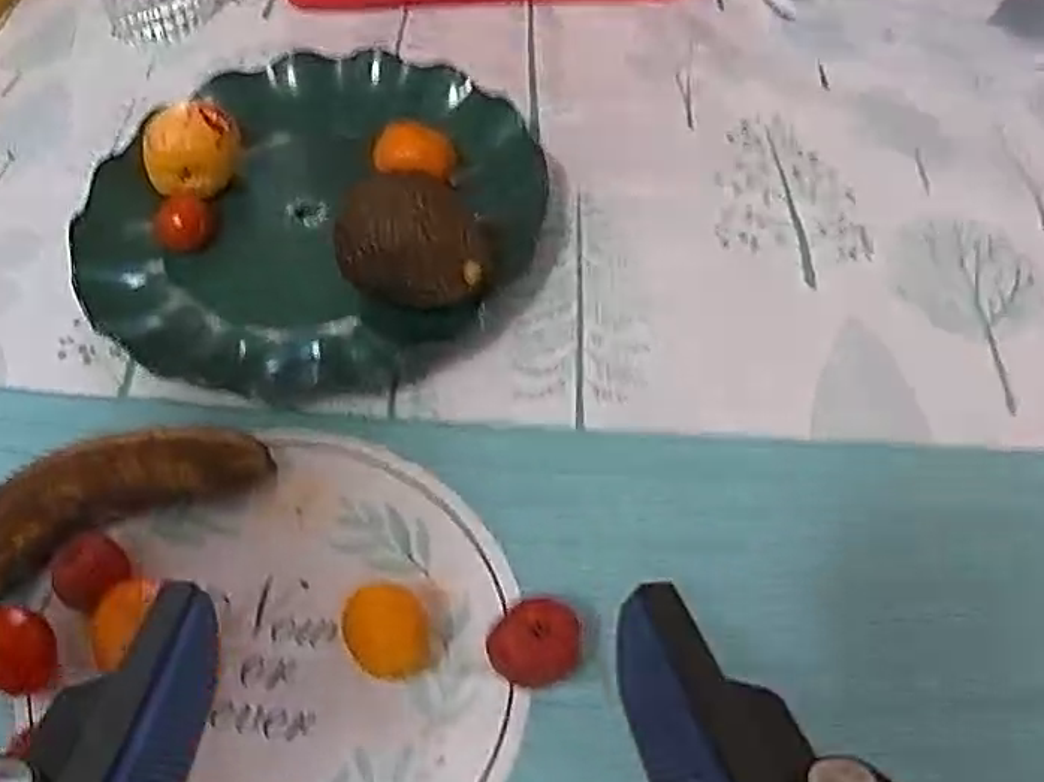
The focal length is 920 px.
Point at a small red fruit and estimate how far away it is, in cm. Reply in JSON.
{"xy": [533, 646], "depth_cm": 29.9}
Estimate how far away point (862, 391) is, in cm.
37.6
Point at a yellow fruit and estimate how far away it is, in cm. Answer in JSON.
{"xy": [383, 627], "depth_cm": 30.8}
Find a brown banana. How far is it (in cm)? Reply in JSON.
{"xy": [109, 479], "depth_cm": 35.0}
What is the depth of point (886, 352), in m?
0.387
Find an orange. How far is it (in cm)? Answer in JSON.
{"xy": [409, 147], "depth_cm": 44.1}
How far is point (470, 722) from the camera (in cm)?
31.0
